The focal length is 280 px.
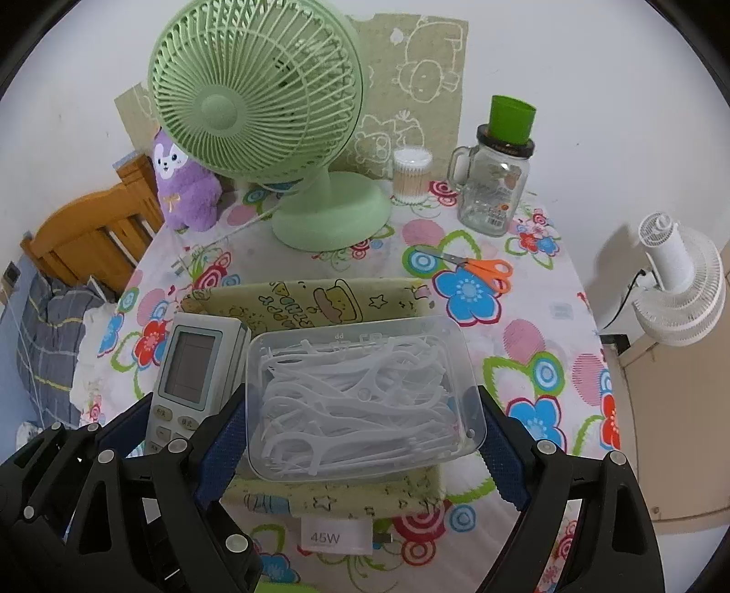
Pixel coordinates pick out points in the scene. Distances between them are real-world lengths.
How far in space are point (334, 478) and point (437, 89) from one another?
0.45 metres

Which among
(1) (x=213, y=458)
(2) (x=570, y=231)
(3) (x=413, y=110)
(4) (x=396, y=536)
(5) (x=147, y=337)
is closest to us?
(1) (x=213, y=458)

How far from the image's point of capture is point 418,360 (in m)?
0.11

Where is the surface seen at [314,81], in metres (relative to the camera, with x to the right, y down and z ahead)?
(-0.034, -0.159, 0.143)

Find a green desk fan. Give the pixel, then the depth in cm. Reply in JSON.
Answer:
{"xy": [259, 105], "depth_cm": 15.4}

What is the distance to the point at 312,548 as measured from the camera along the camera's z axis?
0.517 feet

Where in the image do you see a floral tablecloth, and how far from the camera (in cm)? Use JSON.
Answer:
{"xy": [525, 328], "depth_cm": 27.2}

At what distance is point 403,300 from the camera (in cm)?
20.8

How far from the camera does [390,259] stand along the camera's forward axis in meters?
0.33

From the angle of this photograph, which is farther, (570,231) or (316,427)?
(570,231)

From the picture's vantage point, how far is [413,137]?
1.214 ft

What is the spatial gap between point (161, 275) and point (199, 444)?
0.40 meters

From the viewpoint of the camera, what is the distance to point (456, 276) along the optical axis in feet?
1.03

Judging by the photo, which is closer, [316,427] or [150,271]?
[316,427]

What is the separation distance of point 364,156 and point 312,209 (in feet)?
0.47

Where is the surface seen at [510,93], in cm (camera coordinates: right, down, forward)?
(21.8, -32.3, 27.7)

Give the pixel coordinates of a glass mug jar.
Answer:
(492,187)

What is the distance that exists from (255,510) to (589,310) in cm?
40.1

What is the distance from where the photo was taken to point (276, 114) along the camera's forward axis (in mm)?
163

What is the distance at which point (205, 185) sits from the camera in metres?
0.35
